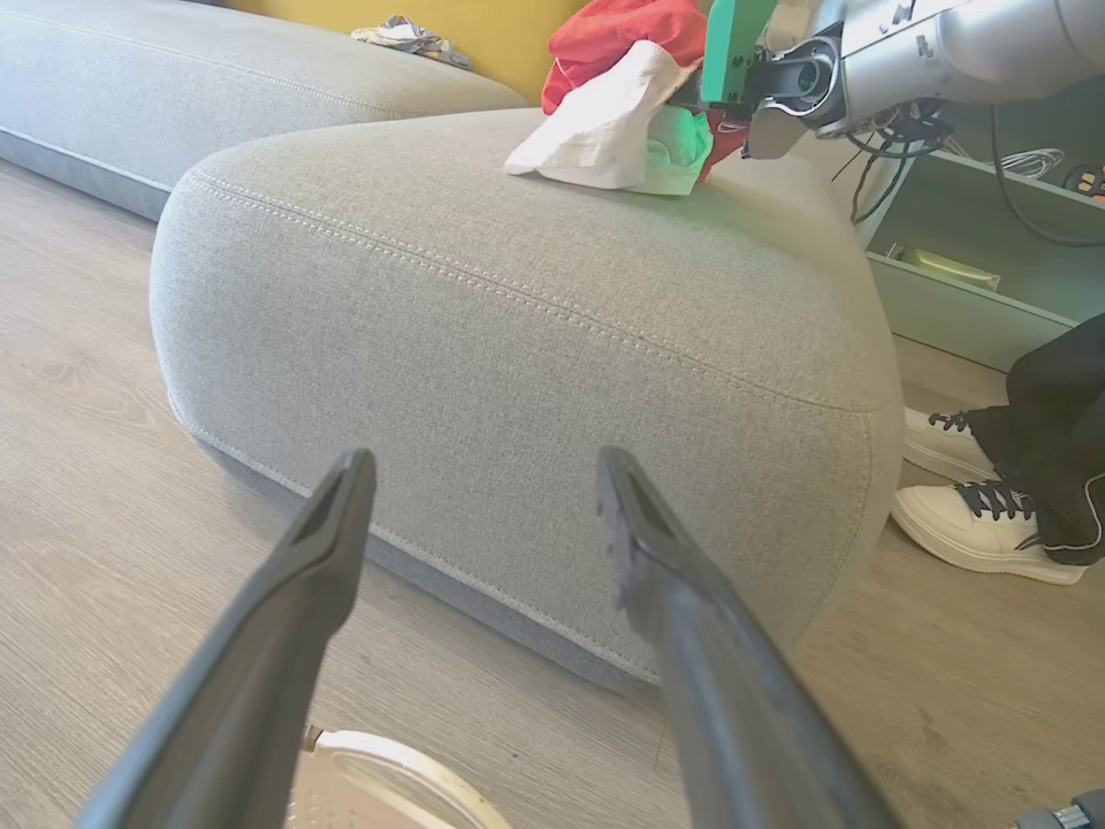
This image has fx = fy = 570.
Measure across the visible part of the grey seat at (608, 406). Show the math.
Physical size ≈ 53.9 cm
Edges: (152, 321), (901, 462)
Size in pixels = sqrt((901 - 152)^2 + (462 - 321)^2) = 762 px
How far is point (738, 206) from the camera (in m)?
0.472
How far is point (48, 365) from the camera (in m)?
0.723
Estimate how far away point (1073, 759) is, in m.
0.531
